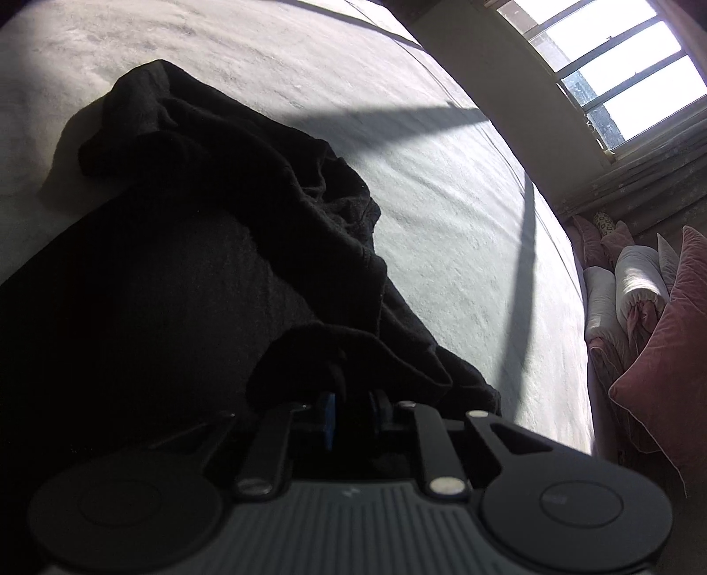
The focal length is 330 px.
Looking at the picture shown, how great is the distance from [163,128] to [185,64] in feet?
0.341

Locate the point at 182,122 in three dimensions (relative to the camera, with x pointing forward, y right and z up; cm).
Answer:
(15.0, -9.8, 11.0)

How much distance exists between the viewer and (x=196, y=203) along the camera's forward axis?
0.478ft

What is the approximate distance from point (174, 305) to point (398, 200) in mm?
222

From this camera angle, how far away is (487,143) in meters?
0.733

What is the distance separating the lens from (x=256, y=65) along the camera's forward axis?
9.15 inches

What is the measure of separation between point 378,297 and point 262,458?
123 millimetres

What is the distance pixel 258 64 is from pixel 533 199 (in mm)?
897

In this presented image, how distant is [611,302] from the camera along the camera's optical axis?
0.721 m

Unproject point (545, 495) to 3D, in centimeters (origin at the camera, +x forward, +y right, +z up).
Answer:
(5.2, 4.0, -3.8)

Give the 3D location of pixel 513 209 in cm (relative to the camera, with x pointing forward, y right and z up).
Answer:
(59.3, 33.1, 20.7)

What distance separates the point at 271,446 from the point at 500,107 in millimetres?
2333

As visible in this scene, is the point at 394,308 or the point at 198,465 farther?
the point at 394,308

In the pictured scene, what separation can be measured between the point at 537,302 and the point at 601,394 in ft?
1.252

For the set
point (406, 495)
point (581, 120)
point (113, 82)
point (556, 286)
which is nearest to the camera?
point (406, 495)

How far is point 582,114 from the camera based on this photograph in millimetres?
1470

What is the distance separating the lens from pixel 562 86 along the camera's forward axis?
1449 millimetres

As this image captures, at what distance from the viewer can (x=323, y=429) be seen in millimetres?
88

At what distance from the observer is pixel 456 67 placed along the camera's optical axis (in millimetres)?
1656

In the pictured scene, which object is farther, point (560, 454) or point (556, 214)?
point (556, 214)

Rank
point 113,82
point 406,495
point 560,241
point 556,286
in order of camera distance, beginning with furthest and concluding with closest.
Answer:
point 560,241
point 556,286
point 113,82
point 406,495

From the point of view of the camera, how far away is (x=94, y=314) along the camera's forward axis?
3.91 inches

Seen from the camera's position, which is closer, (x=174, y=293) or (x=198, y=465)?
(x=198, y=465)
